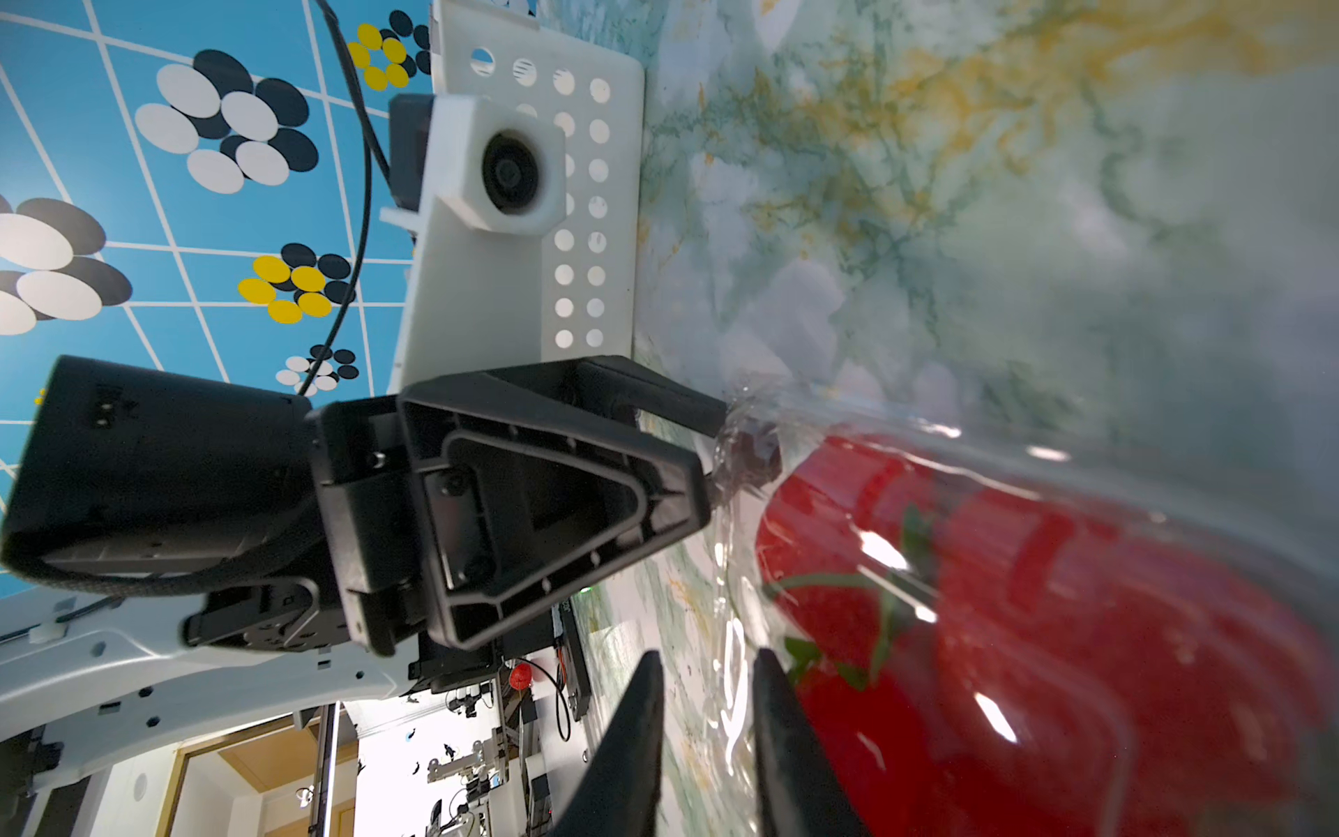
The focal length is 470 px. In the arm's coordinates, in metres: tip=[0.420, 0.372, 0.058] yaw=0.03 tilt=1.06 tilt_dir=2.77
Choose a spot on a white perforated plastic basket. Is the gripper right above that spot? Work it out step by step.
White perforated plastic basket: at (565, 79)
Going straight down, the gripper lands at: (866, 607)
Error right in the image: about -0.127 m
Error up in the image: about 0.165 m
Image right, in the arm's axes = (cos(yaw), sin(yaw)) = (cos(0.03), sin(0.03)) = (1.000, 0.030)
Image up, in the arm's axes = (-sin(yaw), cos(yaw)) = (-0.030, 1.000)
Move = error right * image right + error up * image up = -0.127 * (1.000, 0.030) + 0.165 * (-0.030, 1.000) = (-0.132, 0.161) m
Target = tip + move = (0.420, 0.372) + (-0.132, 0.161) = (0.288, 0.533) m
Distance to move = sqrt((-0.132)^2 + 0.161^2) = 0.208 m
Lined up (within 0.02 m)? 0.208 >= 0.02, so no
